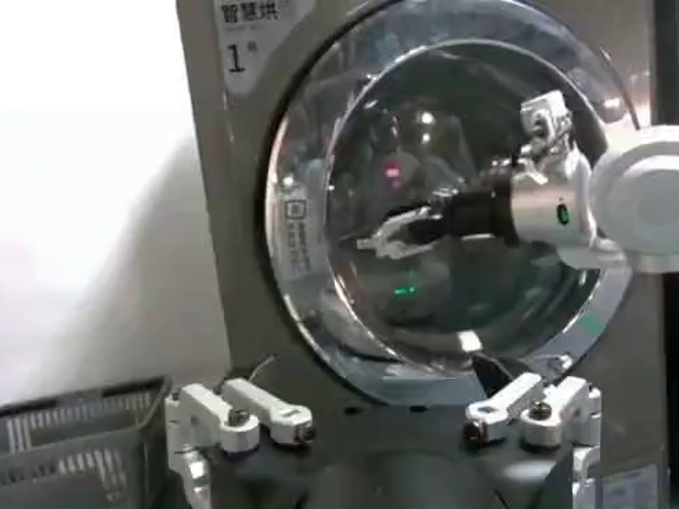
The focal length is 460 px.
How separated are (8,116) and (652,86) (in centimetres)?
156.7

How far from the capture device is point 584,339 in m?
0.640

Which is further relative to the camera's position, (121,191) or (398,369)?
(121,191)

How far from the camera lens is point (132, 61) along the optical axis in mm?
1380

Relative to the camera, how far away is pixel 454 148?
24.84 inches

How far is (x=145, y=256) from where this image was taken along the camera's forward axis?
1.435 metres

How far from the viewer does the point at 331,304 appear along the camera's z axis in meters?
0.575

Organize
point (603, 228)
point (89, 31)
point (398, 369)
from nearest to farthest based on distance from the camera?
point (603, 228) < point (398, 369) < point (89, 31)

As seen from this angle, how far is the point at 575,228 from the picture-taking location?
368mm

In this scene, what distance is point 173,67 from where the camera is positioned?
1.404 m

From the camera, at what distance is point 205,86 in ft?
1.924

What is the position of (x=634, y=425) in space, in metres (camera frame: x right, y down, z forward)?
(0.468, 0.271, 0.697)

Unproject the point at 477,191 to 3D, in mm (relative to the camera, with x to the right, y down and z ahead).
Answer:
(131, -59, 428)

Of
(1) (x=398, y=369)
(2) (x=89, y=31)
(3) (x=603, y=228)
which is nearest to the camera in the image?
(3) (x=603, y=228)

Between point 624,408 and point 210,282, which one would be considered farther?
point 210,282

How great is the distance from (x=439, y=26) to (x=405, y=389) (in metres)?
0.462

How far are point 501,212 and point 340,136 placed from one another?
0.784 feet

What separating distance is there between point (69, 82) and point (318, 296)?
1219mm

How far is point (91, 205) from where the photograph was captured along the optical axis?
139.4 centimetres

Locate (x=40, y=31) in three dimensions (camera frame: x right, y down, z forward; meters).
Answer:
(-0.845, -0.633, 1.328)

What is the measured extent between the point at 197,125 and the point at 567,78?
1.649 feet

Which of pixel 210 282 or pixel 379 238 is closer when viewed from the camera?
pixel 379 238

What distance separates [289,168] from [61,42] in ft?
3.896
